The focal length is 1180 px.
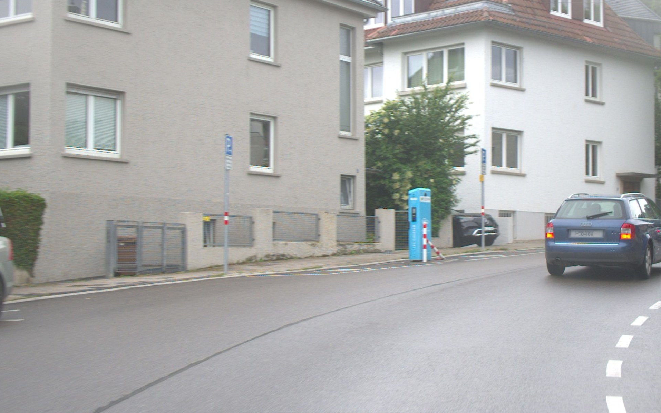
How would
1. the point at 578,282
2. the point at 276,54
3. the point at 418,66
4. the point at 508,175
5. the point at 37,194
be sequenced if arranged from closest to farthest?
the point at 578,282 → the point at 37,194 → the point at 276,54 → the point at 508,175 → the point at 418,66

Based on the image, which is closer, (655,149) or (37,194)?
(37,194)

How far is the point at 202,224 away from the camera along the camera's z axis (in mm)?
27608

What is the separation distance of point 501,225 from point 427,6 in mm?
11034

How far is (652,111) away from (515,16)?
945cm

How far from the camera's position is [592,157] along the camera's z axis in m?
44.2

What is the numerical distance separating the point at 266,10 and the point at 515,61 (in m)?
12.6

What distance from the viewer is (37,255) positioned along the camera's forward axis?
22488mm

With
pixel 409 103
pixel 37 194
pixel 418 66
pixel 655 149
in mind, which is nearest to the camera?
pixel 37 194

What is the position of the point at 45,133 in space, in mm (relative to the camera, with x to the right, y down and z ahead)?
(-6300, -1614, 26084)

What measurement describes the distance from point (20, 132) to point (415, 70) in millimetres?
19626

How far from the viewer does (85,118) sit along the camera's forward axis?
2662 centimetres

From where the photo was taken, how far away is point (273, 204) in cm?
3148

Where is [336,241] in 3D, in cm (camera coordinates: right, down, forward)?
(17, 94, 3219)

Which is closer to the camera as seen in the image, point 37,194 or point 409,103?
point 37,194

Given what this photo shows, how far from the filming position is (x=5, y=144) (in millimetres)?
27187

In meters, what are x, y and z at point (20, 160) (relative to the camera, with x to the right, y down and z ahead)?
(-6.96, -1.03, 26.52)

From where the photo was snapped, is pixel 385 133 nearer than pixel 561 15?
Yes

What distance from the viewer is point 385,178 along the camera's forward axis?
37.6m

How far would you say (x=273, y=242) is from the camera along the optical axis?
2997cm

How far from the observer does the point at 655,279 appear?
19.5 meters

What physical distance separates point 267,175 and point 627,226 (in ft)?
45.4

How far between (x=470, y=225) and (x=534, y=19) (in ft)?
29.3
